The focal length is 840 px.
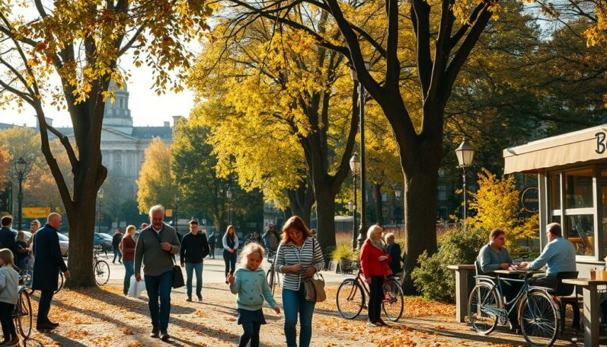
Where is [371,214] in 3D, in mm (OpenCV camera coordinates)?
(5930, 3603, 73644)

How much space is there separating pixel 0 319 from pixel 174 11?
5.19 metres

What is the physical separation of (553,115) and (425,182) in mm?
22727

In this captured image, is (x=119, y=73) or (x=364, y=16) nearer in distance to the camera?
(x=119, y=73)

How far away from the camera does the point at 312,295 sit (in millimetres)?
9393

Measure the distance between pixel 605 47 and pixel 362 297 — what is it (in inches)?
786

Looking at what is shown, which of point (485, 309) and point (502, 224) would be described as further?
point (502, 224)

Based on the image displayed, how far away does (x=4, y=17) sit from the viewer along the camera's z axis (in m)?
20.6

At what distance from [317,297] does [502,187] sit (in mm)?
18117

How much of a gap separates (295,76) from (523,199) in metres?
8.03

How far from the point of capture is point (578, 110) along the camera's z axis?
38233mm

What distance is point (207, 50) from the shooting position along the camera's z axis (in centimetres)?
3257

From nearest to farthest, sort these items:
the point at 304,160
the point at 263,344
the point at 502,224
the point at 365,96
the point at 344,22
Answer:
the point at 263,344, the point at 344,22, the point at 502,224, the point at 365,96, the point at 304,160

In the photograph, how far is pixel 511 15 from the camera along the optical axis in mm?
33861

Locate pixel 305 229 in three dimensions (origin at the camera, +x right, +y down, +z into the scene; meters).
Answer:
(0.02, 0.64, 9.64)

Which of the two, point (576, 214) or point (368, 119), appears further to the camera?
point (368, 119)

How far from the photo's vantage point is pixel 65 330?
13.1 m

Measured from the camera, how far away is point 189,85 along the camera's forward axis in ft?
58.6

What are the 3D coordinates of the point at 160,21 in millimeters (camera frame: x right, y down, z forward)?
(-2124, -2249, 12360)

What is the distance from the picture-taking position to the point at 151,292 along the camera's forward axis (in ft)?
39.4

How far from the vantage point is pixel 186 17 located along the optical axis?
42.6 feet

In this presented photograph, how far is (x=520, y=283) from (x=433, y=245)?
5.94 metres

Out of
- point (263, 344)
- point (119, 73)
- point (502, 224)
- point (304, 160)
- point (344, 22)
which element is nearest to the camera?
point (263, 344)
